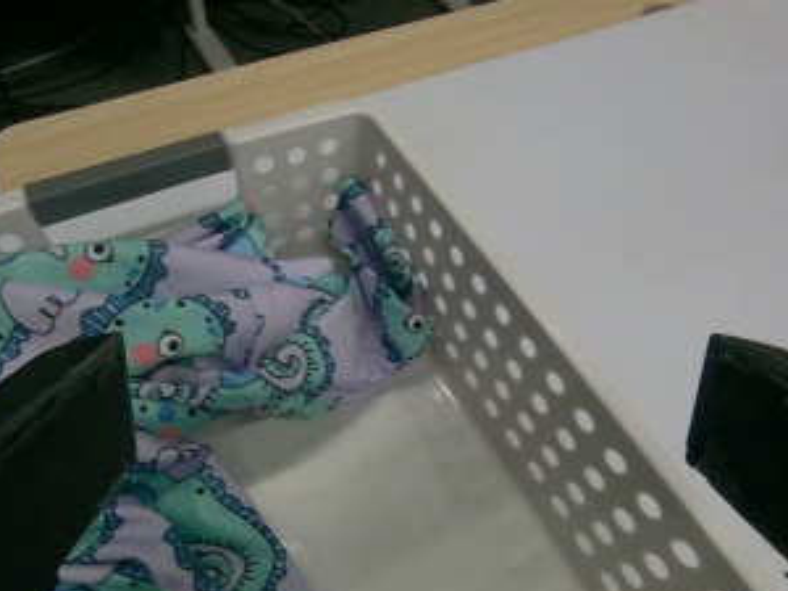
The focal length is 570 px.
In reality, the grey handle is 1.6 cm wide.
The estimate for the length of the grey handle is 7.6 cm.
The grey handle is at a depth of 22.1 cm.
Weighing the white perforated basket against the wooden strip for camera distance, the nearer is the white perforated basket.
